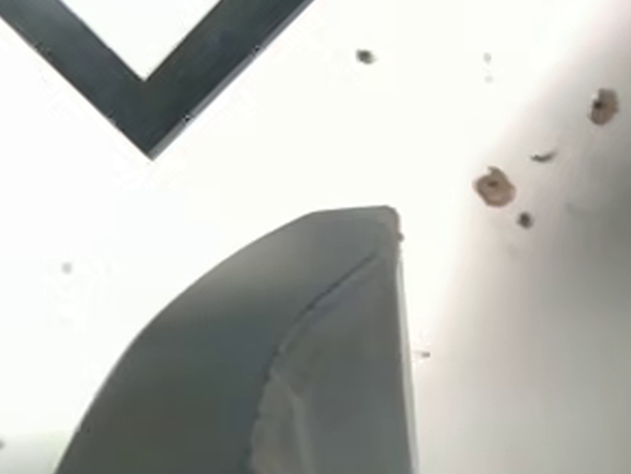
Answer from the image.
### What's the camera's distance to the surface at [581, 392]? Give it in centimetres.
Approximately 28.5 cm

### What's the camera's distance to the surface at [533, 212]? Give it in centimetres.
Approximately 26.0 cm

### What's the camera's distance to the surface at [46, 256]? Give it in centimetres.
Approximately 29.6 cm

